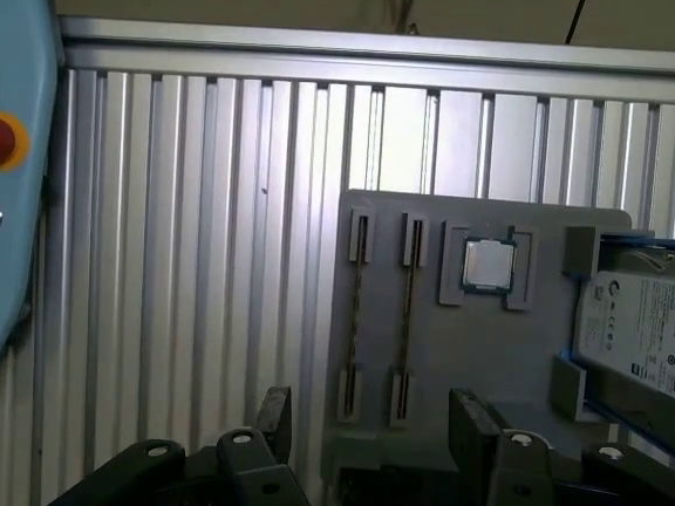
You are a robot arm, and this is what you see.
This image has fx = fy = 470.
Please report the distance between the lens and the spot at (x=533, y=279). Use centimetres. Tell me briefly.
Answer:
That's 31.7 cm.
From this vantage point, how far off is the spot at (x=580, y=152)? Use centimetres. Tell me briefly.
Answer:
33.0 cm or so.
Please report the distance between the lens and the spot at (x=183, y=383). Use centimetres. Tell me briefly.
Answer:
The spot at (x=183, y=383) sits about 33.8 cm away.
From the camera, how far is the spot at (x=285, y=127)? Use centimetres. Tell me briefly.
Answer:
Around 33.2 cm.
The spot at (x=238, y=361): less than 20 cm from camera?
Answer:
No.
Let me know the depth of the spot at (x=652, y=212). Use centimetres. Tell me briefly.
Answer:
It's 33.1 cm away.
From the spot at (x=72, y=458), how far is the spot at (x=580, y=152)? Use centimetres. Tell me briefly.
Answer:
43.5 cm or so.
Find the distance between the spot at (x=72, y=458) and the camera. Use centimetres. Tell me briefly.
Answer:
The spot at (x=72, y=458) sits about 34.0 cm away.
